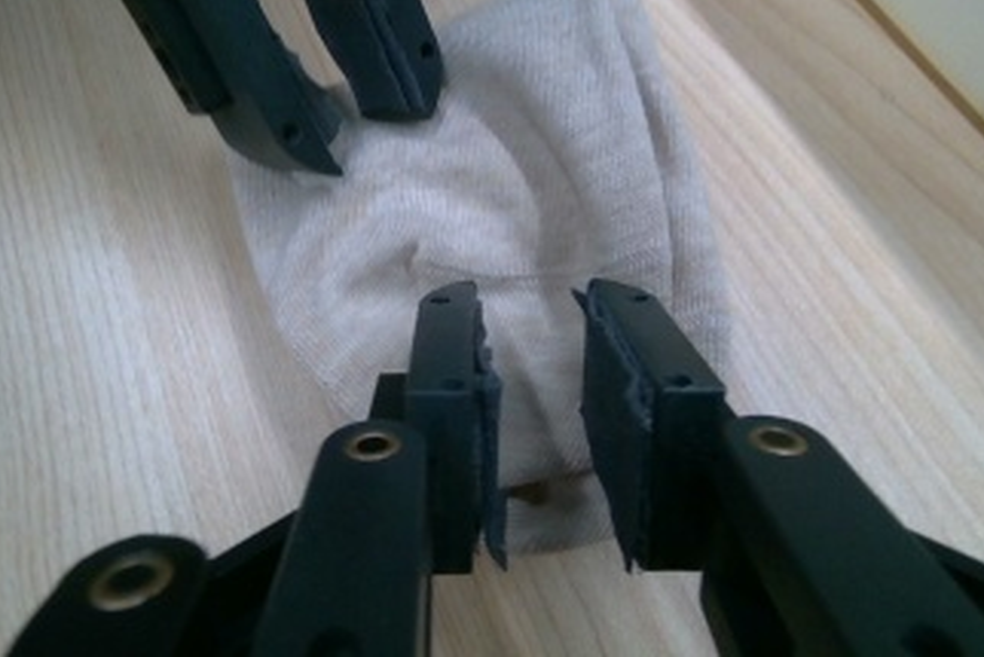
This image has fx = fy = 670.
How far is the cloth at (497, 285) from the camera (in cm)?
11.5
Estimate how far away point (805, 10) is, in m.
0.173
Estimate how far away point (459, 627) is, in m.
0.111
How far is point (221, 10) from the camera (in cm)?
9.5
